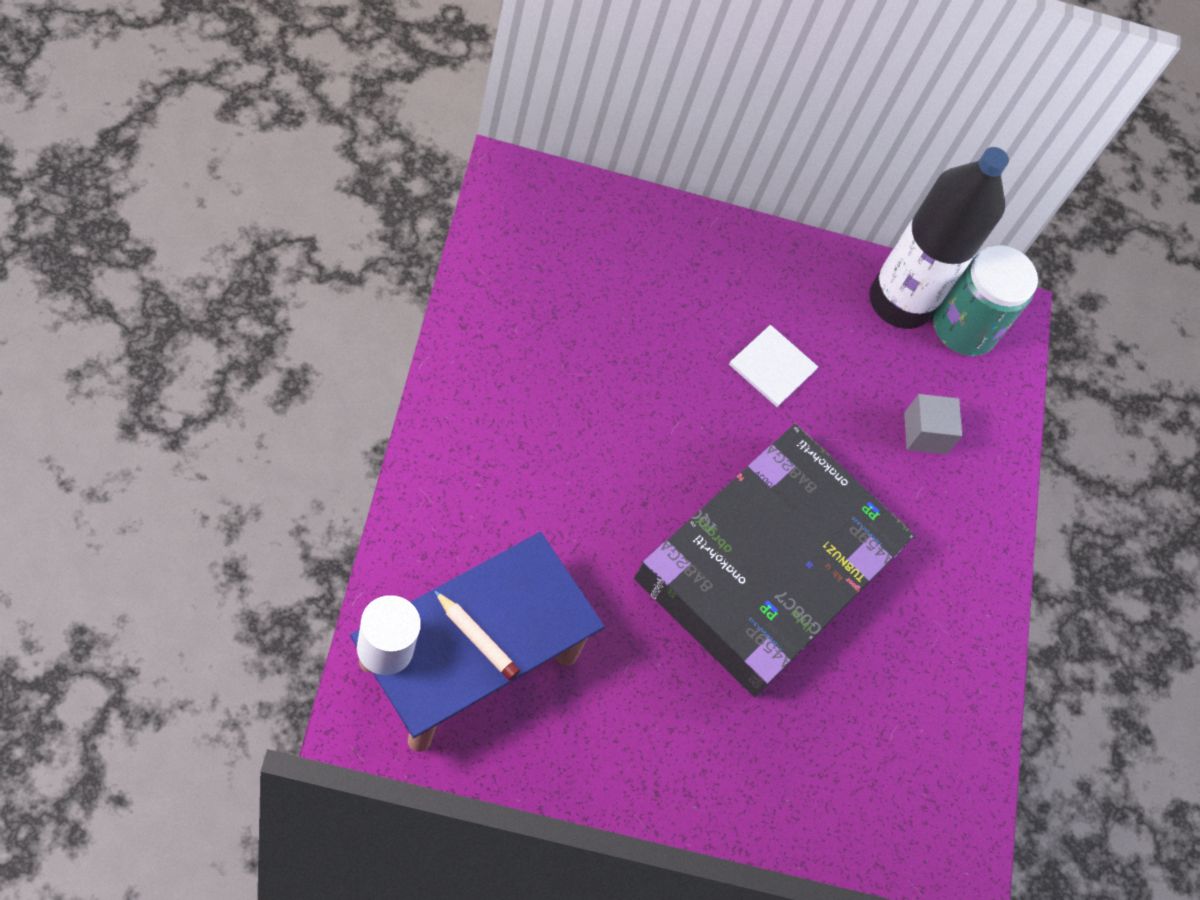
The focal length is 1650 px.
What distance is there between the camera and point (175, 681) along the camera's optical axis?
2.670 m

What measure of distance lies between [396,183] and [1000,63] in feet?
4.639

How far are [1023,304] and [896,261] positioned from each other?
0.537 ft

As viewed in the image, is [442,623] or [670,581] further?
[670,581]

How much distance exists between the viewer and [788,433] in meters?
1.968

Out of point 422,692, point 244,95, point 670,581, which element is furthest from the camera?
point 244,95

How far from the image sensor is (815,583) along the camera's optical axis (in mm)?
1887

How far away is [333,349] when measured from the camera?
2.992 metres

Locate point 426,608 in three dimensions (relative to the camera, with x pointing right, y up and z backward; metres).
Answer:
(-0.183, -0.167, -1.745)

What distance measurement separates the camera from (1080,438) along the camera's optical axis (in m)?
3.213

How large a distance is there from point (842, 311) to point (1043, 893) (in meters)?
1.217

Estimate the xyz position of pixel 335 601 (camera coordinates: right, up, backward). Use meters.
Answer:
(-0.445, -0.255, -2.781)

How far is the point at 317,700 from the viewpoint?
1773 millimetres

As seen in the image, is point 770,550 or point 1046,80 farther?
point 1046,80

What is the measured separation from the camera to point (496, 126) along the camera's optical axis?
2.378m

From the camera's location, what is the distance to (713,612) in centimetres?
184.7

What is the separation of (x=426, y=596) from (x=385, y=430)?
48.02 inches
